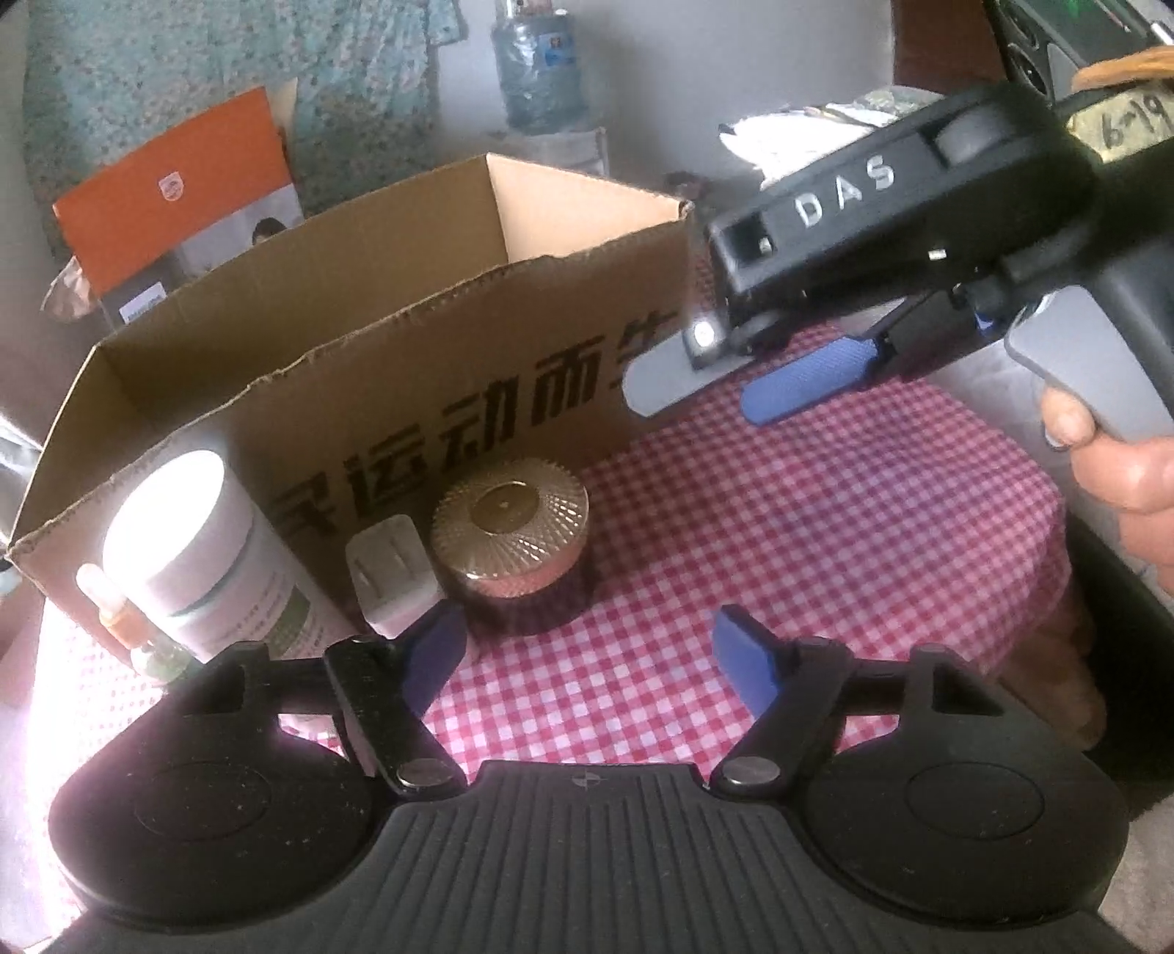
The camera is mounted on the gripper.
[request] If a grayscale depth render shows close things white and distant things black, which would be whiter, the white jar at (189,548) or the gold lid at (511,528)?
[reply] the white jar
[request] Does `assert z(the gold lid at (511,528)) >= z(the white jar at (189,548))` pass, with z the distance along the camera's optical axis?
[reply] yes
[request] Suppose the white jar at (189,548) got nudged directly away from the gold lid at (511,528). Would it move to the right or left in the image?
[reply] left
